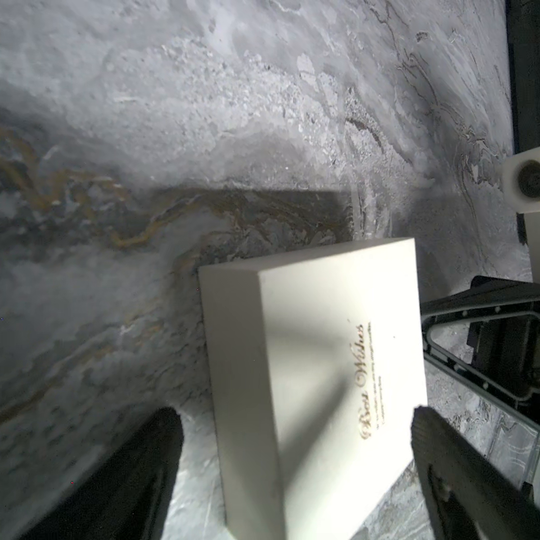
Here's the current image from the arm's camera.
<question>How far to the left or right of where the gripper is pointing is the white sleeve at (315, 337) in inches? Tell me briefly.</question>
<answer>Approximately 0.2 inches right.</answer>
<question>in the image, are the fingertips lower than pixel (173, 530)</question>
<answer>No.</answer>
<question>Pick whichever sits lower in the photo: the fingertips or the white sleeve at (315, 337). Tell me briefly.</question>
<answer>The fingertips are lower in the photo.</answer>
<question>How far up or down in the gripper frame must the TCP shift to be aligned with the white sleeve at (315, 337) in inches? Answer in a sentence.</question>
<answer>You need 0.9 inches up.</answer>
